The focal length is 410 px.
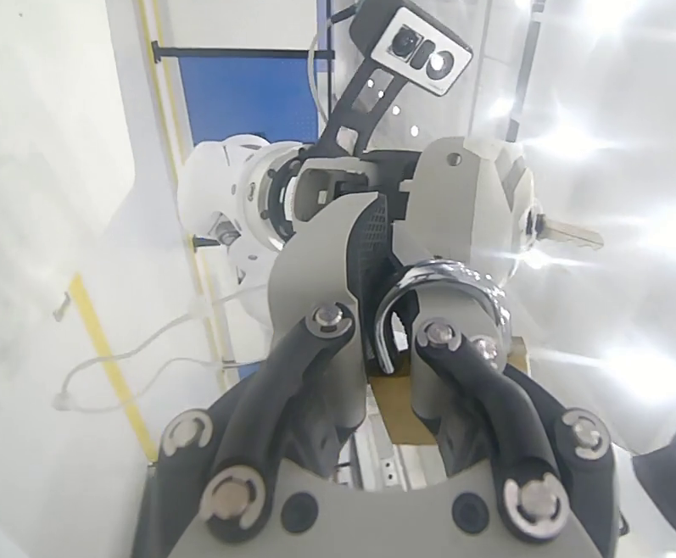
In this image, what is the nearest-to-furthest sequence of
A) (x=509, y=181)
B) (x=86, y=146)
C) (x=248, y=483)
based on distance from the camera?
1. (x=248, y=483)
2. (x=509, y=181)
3. (x=86, y=146)

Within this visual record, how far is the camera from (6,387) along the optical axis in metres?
0.319

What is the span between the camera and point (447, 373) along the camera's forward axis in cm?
8.4

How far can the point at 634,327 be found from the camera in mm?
4232

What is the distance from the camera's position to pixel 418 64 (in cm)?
21.3

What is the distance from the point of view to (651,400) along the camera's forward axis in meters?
4.331

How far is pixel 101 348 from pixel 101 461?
0.458 m

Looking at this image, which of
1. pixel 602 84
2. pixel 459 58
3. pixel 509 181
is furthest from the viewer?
pixel 602 84

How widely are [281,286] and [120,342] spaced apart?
7.472 ft

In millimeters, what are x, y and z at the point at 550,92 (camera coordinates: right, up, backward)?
(2363, 2068, -4048)

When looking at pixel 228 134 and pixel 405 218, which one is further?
pixel 228 134

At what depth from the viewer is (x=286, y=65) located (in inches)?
108.34

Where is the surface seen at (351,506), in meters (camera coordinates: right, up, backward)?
(0.002, -0.035, -0.065)

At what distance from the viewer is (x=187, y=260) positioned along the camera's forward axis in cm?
352.5

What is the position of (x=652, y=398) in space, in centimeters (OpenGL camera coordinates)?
(362.0, -141.7, -432.3)

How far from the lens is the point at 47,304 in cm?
37.8

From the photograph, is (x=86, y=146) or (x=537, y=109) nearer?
(x=86, y=146)

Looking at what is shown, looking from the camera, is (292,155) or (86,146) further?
(86,146)

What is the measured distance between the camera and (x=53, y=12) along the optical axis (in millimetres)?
362

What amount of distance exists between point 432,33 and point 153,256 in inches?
107.95

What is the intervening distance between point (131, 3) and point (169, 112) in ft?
2.312

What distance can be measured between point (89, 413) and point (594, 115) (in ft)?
15.332

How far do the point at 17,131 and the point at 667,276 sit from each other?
16.455 feet
